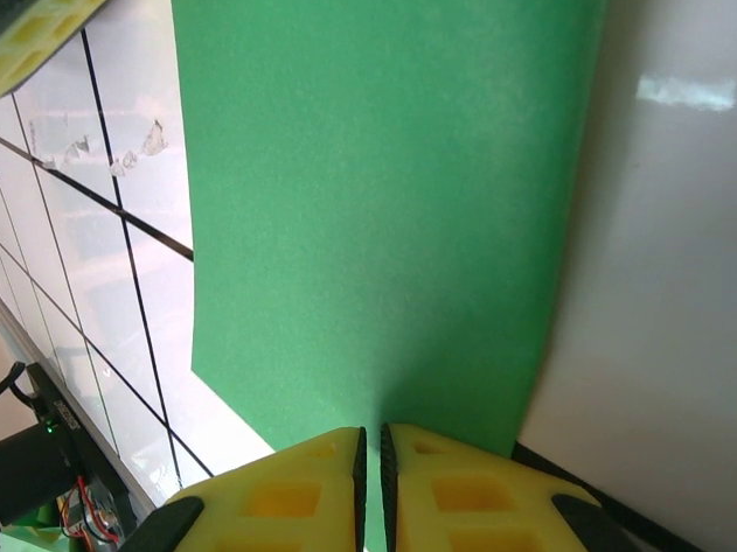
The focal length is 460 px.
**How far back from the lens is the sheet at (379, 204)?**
Maybe 0.078 m.

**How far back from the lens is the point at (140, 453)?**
Maybe 0.259 m.

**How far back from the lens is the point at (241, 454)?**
Maybe 0.153 m.

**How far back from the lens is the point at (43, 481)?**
Maybe 0.354 m.

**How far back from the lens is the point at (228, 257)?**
Maybe 0.115 m.

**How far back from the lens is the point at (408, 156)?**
Maybe 0.071 m.

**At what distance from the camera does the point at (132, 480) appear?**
The depth is 0.306 m.

